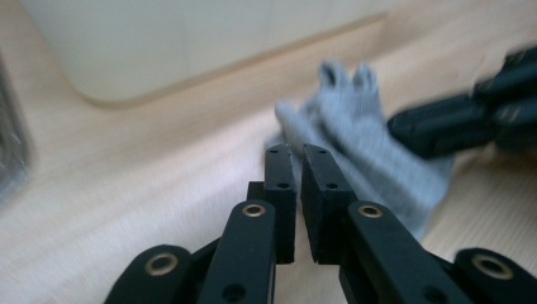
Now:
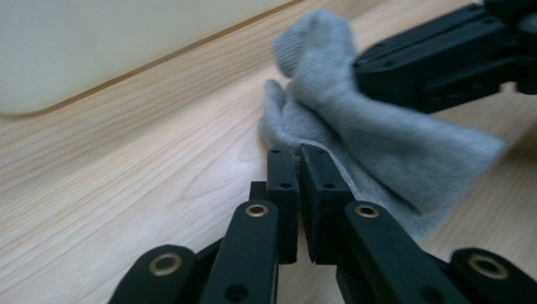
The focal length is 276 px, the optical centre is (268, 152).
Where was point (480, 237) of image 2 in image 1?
[503, 246]
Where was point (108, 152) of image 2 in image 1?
[190, 145]
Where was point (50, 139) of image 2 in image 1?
[138, 129]
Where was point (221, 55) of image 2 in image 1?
[278, 70]
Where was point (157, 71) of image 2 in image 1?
[225, 79]
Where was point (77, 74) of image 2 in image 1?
[166, 75]
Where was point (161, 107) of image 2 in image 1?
[231, 110]
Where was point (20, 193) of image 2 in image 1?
[119, 172]
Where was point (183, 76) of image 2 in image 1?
[247, 86]
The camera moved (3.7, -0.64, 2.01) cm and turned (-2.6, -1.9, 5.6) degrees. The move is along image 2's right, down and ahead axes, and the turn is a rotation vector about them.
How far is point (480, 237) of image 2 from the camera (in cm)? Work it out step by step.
Same point in image 1: (503, 246)
Lens distortion: small
With the camera's turn undone = (503, 246) rotated by (2.6, 1.9, -5.6) degrees = (524, 211)
Parallax in x = 524 - 480 = 44 px
Pixels from centre = 524 - 268 = 256 px
Depth = (focal length × move right - pixels from centre × move ahead) / parallax = (276 × 3.7 - 256 × 2.01) / 44 = (1021.2 - 514.56) / 44 = 506.64 / 44 = 11.5 cm
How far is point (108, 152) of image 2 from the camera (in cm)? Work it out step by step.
Same point in image 1: (190, 145)
Lens distortion: small
With the camera's turn undone = (190, 145) rotated by (2.6, 1.9, -5.6) degrees = (199, 140)
Parallax in x = 199 - 108 = 91 px
Pixels from centre = 199 - 268 = -69 px
Depth = (focal length × move right - pixels from centre × move ahead) / parallax = (276 × 3.7 - (-69) × 2.01) / 91 = (1021.2 - (-138.69)) / 91 = 1159.89 / 91 = 12.7 cm
